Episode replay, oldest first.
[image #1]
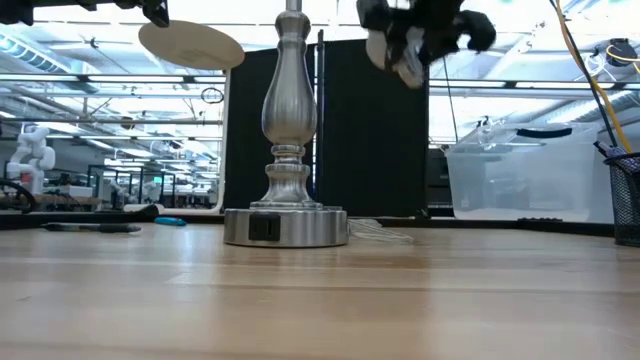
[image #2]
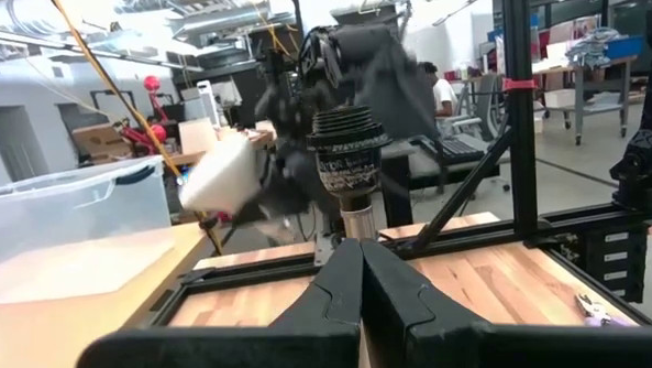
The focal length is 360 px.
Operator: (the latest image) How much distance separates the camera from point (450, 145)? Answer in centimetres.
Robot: About 131.6 cm
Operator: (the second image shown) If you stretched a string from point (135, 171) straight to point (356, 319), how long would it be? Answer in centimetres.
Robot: About 90.9 cm
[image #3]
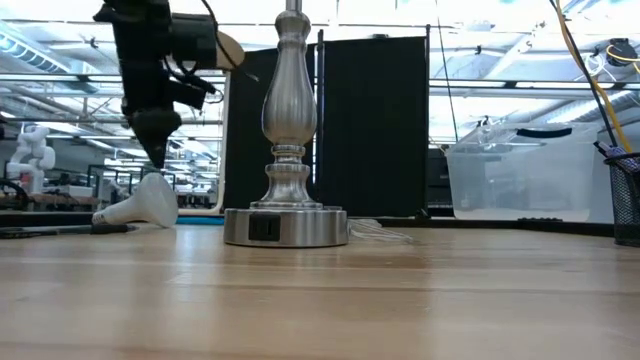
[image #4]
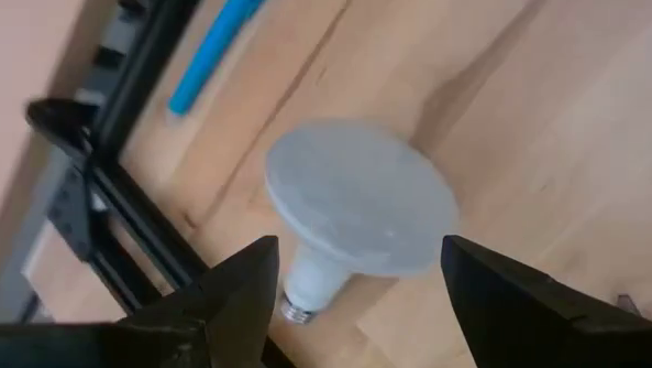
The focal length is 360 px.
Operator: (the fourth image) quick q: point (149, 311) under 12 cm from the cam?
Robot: Yes
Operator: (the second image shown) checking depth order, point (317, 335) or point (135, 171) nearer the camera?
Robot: Point (317, 335)
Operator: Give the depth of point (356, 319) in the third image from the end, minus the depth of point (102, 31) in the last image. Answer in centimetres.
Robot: -23.6 cm
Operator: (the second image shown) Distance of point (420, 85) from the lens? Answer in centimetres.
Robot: About 31.5 cm
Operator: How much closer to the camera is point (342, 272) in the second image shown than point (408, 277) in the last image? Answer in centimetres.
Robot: 12.5 cm
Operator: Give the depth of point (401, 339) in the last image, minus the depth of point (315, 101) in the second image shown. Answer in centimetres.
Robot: -13.8 cm
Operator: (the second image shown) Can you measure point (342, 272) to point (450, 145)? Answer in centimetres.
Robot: About 132.9 cm
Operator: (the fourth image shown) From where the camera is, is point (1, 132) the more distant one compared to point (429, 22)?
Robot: Yes
